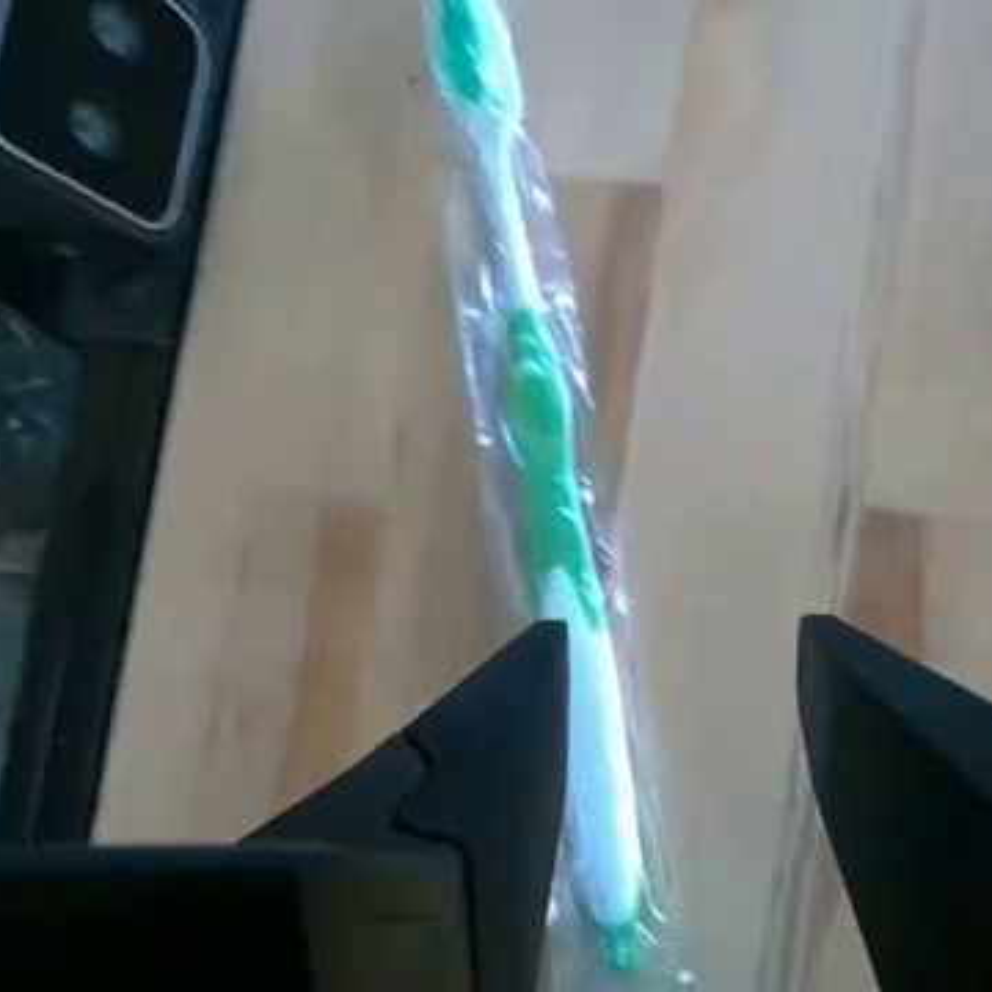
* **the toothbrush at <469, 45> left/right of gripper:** Left.
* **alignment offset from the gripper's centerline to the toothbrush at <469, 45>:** Left 37 millimeters, up 76 millimeters.
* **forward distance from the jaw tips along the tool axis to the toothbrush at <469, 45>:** 83 millimeters.
